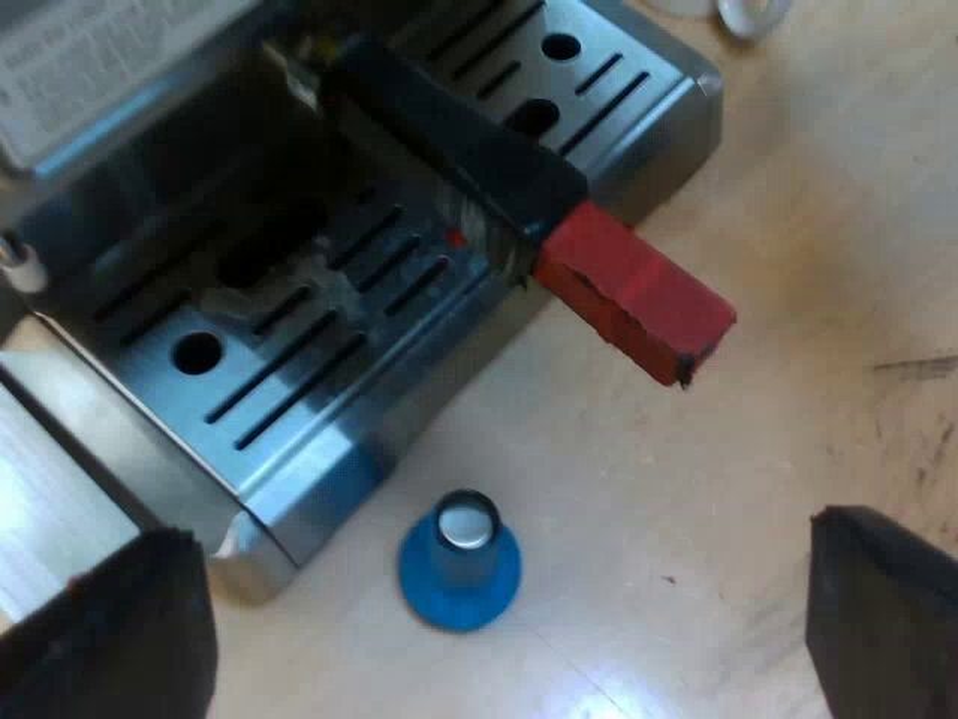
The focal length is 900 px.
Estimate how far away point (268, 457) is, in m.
0.34
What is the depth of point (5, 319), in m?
0.35
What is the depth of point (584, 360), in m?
0.42
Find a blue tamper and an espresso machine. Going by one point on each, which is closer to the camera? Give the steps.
Blue tamper: at (460, 565), depth ≈ 32.1 cm
Espresso machine: at (247, 306), depth ≈ 36.1 cm
Compare the depths: 32.1 < 36.1
Answer: blue tamper
